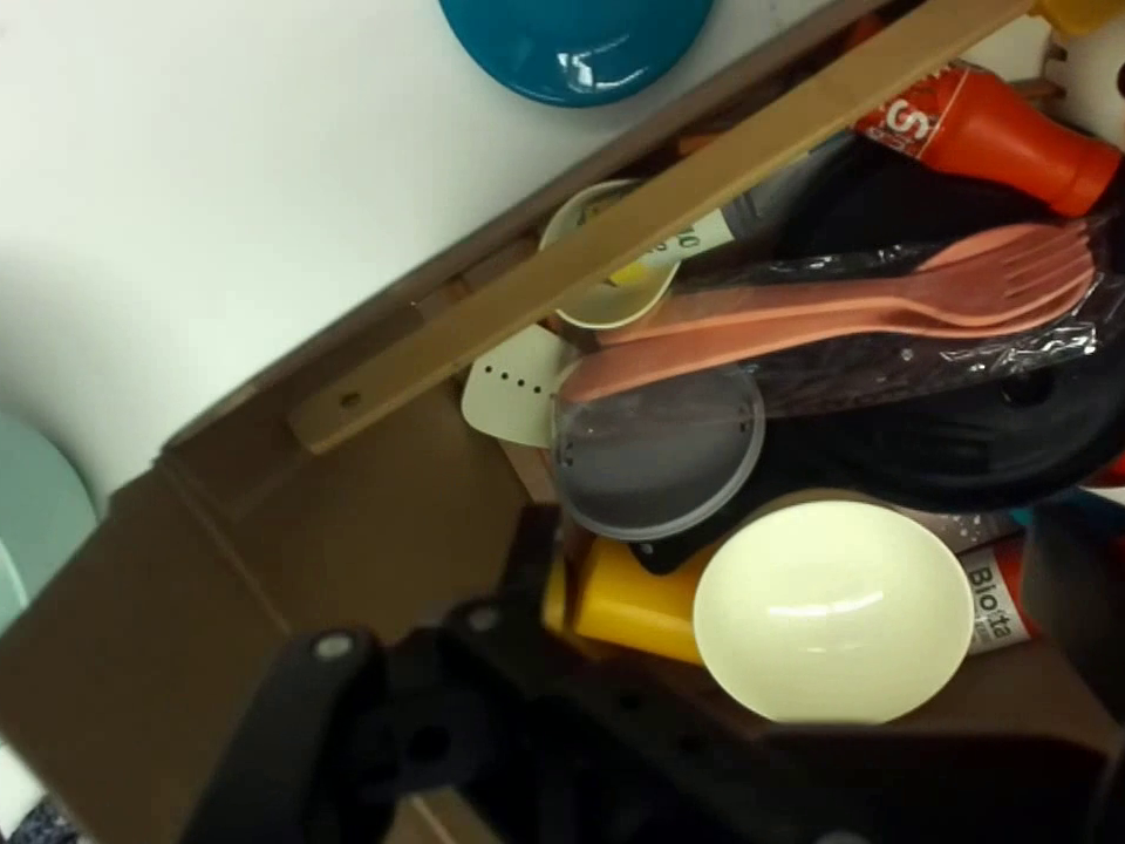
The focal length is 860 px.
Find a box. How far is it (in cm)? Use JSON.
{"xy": [320, 511], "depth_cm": 20.3}
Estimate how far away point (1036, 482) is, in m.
0.246
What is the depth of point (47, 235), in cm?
36.4
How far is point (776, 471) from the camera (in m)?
0.268
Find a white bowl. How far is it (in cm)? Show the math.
Position in the image: (831, 605)
Edges: (694, 609), (973, 613)
Span in pixels = √((973 - 694)² + (613 - 609)²) = 279 px
True span ≈ 8.1 cm
Depth = focal length × true span / span in pixels = 860 × 8.1 / 279 = 25.0 cm
